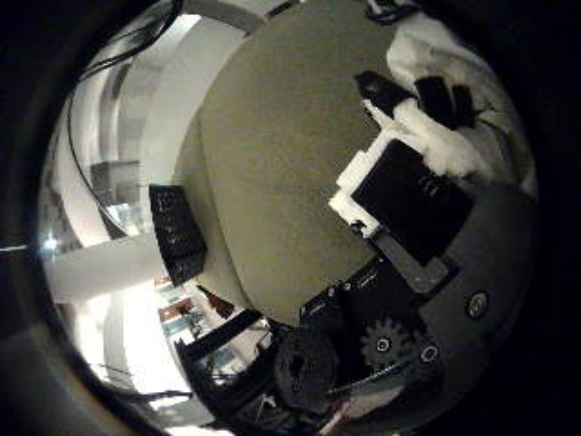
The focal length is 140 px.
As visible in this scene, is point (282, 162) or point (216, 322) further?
point (216, 322)

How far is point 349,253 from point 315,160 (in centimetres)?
11.5

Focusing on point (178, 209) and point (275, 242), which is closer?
point (275, 242)

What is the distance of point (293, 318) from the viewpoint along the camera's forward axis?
0.23m

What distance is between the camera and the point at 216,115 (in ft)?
0.89

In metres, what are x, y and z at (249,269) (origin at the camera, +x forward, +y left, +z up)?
(0.283, 0.085, -0.120)

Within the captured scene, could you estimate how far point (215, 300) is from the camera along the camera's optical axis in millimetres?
1100

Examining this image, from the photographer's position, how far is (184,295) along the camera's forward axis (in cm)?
638.3

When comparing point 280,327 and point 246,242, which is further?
point 280,327

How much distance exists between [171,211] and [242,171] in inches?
13.92

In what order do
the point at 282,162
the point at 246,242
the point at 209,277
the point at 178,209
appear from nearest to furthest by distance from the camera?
the point at 282,162, the point at 246,242, the point at 178,209, the point at 209,277

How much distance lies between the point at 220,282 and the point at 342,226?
46.2 centimetres

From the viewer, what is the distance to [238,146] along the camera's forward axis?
0.23 m

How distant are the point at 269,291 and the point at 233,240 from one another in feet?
0.46

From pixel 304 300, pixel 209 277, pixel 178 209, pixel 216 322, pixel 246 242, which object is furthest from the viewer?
pixel 216 322

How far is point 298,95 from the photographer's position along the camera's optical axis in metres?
0.14

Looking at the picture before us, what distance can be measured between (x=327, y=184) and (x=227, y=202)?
0.22 metres

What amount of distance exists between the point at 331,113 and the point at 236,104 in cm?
21.1

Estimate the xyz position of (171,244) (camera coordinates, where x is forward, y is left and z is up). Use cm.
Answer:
(31.9, 34.2, -8.5)

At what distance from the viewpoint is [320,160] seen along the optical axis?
0.15m

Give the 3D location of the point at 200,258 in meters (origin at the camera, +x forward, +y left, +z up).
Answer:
(0.412, 0.304, -0.152)

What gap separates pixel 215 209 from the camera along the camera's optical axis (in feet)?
1.08

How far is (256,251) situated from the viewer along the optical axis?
25.2 centimetres
